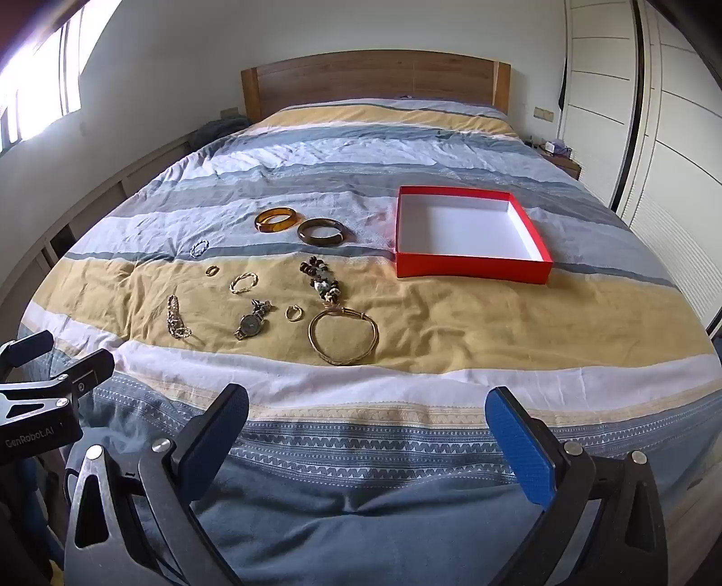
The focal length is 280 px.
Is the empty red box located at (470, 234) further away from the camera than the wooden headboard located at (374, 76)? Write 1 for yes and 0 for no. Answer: 0
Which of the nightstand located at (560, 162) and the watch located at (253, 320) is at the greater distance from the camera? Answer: The nightstand.
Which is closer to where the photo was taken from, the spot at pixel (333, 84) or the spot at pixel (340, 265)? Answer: The spot at pixel (340, 265).
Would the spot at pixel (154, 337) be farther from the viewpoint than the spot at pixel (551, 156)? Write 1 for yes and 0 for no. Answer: 0
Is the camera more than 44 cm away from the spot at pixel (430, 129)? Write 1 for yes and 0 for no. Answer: 1
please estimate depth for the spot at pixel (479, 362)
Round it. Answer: 25 cm.
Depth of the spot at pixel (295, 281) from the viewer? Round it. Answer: 34 cm.
